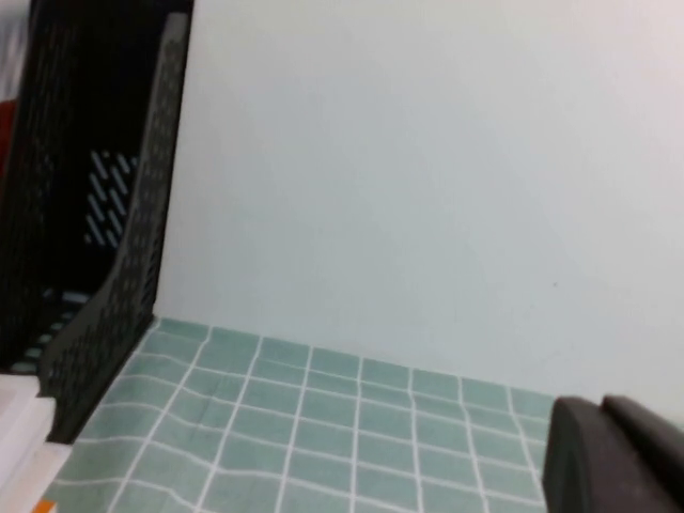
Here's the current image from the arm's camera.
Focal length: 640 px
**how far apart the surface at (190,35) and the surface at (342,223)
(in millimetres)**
199 mm

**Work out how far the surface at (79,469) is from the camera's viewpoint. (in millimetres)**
Roughly 406 mm from the viewpoint.

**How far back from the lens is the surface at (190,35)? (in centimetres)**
51.3 cm, roughly.

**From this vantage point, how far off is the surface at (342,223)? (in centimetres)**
57.6 cm, roughly.

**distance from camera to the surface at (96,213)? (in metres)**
Somewhere near 0.572 m.

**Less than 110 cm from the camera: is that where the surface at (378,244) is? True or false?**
True

